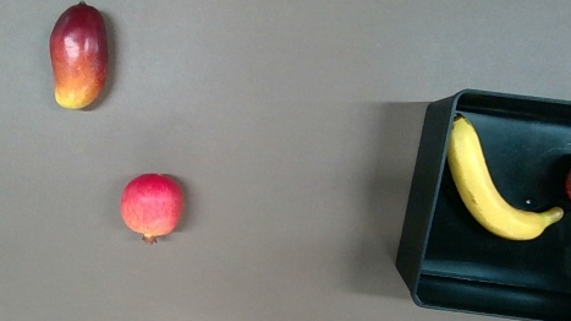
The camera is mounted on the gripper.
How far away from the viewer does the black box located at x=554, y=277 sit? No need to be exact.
Its depth is about 62 centimeters.
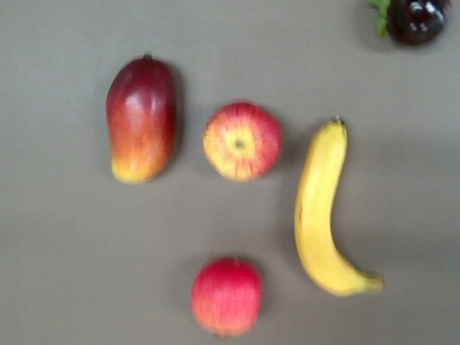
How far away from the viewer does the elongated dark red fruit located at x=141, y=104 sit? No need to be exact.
Its depth is about 40 centimeters.
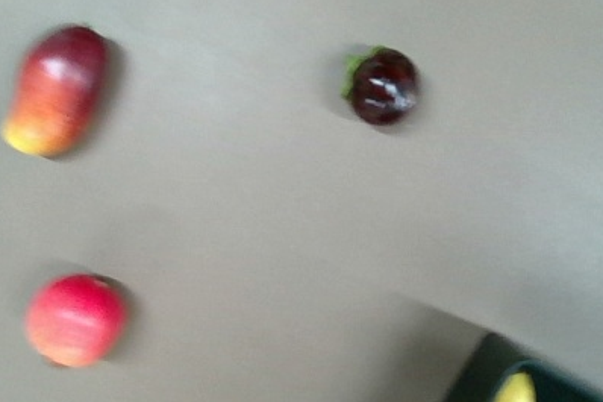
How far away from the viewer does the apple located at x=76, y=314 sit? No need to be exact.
Its depth is about 49 centimeters.
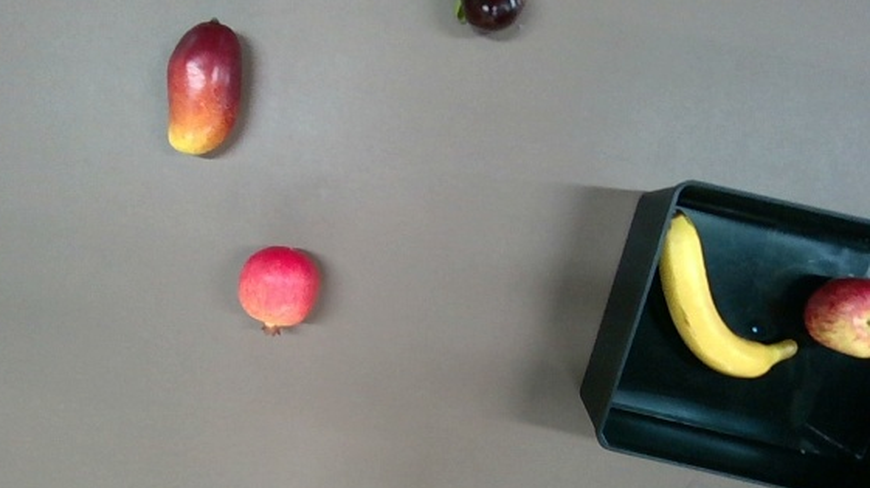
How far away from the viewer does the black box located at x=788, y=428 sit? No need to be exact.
Its depth is about 62 centimeters.
